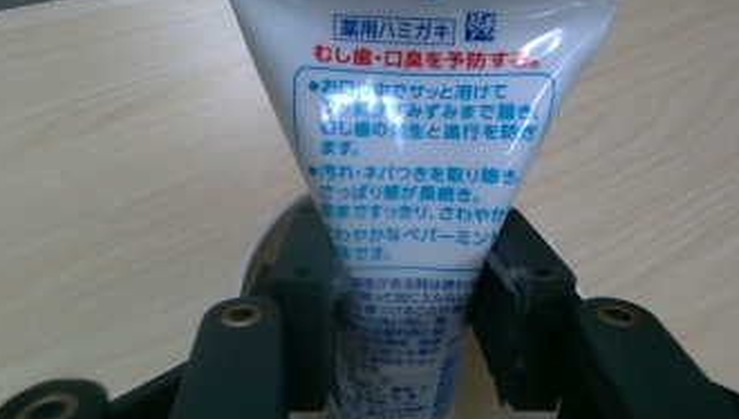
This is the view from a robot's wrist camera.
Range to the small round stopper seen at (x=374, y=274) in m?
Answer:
I can't spot any small round stopper.
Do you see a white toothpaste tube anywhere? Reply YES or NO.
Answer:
YES
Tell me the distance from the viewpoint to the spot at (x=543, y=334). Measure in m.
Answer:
0.078 meters
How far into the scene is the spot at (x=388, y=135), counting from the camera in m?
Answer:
0.082 meters
